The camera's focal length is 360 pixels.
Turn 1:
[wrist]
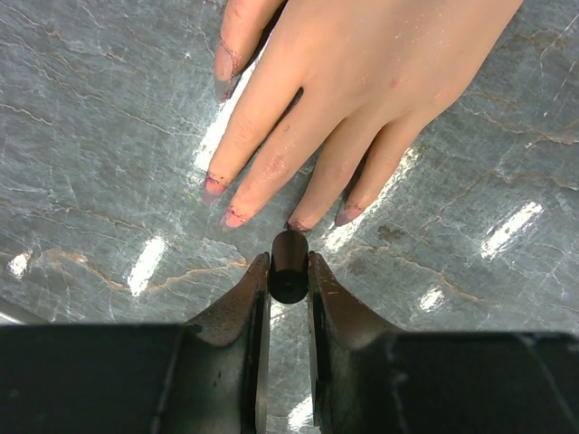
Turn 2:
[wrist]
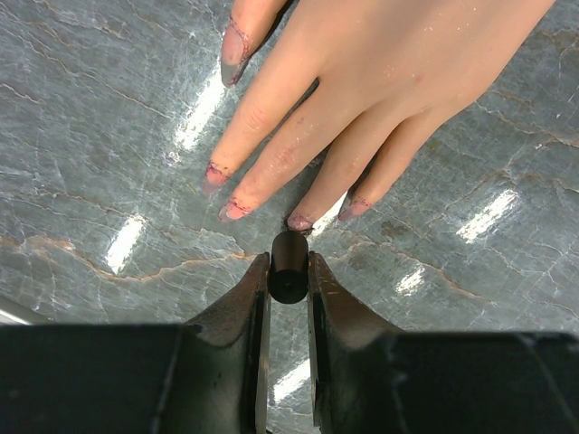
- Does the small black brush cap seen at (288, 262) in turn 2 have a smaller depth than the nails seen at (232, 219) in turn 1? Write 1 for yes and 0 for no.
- 1
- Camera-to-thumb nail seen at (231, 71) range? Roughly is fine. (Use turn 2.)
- Around 14 cm
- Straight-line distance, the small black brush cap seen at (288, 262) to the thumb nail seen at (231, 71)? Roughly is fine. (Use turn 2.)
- Around 8 cm
